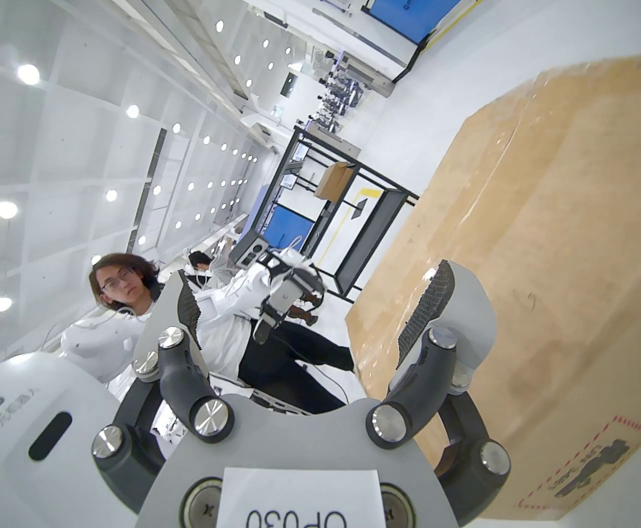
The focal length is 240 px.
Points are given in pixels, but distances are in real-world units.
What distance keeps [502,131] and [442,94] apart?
2.591 m

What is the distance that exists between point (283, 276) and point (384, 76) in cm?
454.8

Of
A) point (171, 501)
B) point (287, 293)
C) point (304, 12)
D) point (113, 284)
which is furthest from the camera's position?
point (304, 12)

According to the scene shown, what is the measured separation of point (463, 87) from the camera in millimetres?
1812

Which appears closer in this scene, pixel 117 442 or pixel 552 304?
pixel 117 442

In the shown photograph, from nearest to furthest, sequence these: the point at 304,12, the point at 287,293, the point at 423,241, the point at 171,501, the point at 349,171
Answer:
1. the point at 171,501
2. the point at 423,241
3. the point at 287,293
4. the point at 349,171
5. the point at 304,12

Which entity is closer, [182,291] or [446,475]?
[446,475]

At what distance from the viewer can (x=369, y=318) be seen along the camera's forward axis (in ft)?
0.982

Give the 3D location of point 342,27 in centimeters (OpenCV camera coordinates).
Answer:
(49.3, -316.0, 317.1)

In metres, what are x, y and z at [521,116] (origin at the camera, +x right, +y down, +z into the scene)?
(0.184, -0.119, 0.189)

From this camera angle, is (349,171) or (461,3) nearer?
(349,171)

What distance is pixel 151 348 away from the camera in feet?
0.270

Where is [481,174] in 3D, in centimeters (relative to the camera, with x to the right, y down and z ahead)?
(16.0, -7.4, 21.2)

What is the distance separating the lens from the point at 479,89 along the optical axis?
62.92 inches

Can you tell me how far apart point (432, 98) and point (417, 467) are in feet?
9.879

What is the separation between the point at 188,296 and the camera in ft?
0.344

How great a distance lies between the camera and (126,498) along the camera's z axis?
0.051 metres

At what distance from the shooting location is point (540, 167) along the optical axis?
0.155 meters

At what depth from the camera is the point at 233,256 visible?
15.93 inches

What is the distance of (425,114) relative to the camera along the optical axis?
2302mm

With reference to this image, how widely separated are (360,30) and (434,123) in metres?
2.327

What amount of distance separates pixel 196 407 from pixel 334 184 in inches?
54.97

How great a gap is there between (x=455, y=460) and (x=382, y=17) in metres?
4.564
